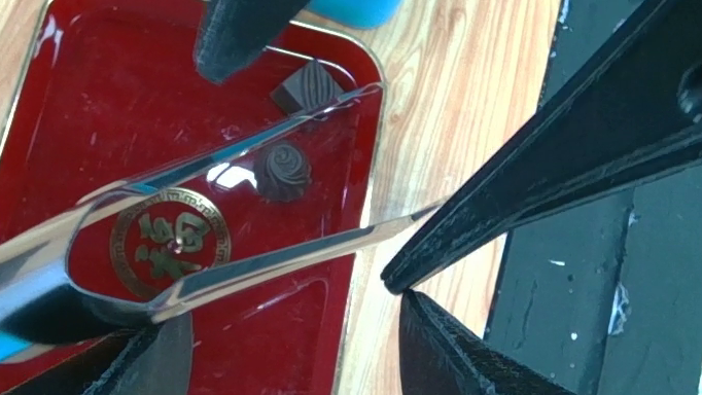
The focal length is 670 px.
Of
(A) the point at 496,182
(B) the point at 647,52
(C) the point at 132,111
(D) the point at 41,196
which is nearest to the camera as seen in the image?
(B) the point at 647,52

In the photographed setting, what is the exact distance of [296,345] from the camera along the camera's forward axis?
1.013 feet

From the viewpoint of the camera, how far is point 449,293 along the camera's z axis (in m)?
0.34

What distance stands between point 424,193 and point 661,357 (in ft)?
0.49

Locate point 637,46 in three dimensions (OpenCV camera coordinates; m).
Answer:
(0.039, -0.021, 0.095)

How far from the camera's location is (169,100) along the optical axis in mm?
323

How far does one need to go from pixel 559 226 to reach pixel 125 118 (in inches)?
9.00

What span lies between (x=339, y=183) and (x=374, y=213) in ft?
0.08

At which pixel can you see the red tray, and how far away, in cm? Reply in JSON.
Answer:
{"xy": [95, 81], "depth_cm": 31.6}

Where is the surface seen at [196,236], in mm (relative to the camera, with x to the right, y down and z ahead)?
(-73, 18, 310)

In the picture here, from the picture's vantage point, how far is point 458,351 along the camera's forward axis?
0.10 meters

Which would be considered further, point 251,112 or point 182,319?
point 251,112

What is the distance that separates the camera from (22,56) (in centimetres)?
31.3

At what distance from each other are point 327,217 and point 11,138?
6.00 inches

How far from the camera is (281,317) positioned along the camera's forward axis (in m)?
0.31

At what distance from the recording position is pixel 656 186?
378mm

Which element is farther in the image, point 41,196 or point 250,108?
point 250,108

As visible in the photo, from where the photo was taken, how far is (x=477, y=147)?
1.190ft
